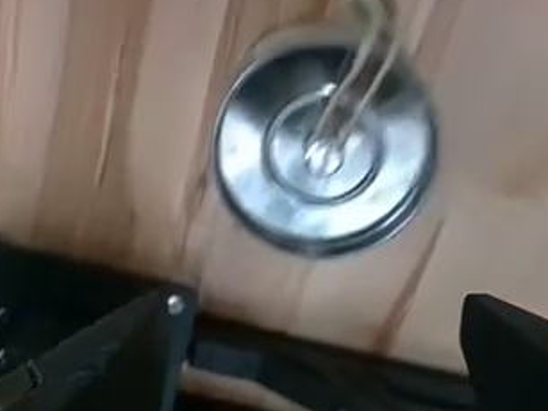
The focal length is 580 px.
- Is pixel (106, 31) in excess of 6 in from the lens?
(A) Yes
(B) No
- (A)
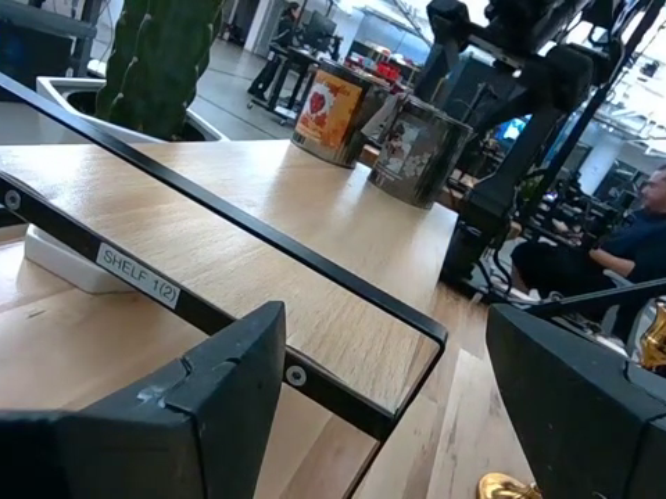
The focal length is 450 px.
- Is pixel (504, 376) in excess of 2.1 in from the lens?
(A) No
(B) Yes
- (B)
